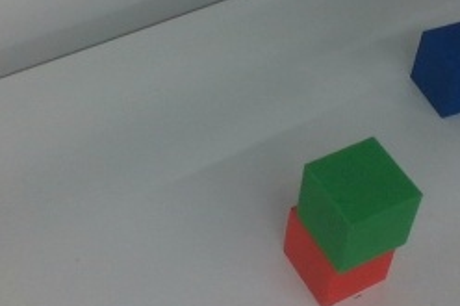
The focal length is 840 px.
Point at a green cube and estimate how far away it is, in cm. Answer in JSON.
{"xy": [360, 197], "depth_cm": 47.1}
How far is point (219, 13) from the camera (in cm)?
71.4
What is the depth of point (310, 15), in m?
0.72
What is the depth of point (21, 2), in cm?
68.0
